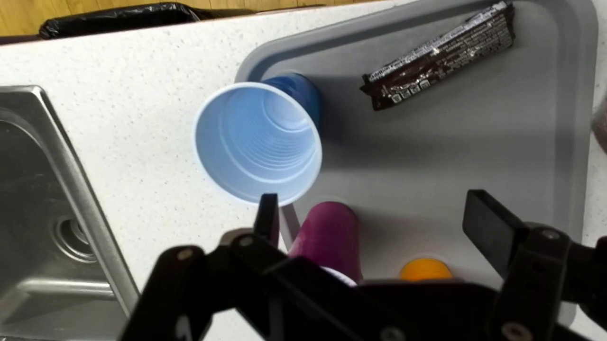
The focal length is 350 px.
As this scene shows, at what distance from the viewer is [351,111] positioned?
1.111ft

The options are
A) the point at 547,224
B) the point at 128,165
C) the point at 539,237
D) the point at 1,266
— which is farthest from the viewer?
the point at 1,266

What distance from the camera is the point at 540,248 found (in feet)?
0.338

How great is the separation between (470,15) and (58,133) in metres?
0.453

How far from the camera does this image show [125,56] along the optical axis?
13.88 inches

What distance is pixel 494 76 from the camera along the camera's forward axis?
304mm

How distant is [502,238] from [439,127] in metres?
0.222

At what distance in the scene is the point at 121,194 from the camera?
43.9cm

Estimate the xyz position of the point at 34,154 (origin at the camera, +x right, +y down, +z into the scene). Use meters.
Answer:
(-0.462, -0.021, 0.588)

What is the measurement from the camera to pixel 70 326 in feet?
2.177

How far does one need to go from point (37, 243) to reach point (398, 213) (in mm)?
739

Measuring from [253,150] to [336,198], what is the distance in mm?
124

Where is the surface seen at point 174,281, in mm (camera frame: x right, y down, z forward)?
(-36, 31, 94)

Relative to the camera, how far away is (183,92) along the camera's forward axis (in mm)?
360

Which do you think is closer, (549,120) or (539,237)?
(539,237)

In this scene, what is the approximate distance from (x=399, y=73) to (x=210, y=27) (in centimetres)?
18.0

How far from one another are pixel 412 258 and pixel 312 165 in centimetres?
22.3

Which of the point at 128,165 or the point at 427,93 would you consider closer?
the point at 427,93

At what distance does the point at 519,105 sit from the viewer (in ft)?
1.022

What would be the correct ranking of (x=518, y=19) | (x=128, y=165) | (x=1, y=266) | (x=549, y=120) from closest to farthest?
(x=518, y=19), (x=549, y=120), (x=128, y=165), (x=1, y=266)

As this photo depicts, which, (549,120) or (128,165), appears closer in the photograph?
(549,120)

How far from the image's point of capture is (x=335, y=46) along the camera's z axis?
311 millimetres

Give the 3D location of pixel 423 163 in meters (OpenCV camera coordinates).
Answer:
(0.118, -0.003, 0.351)
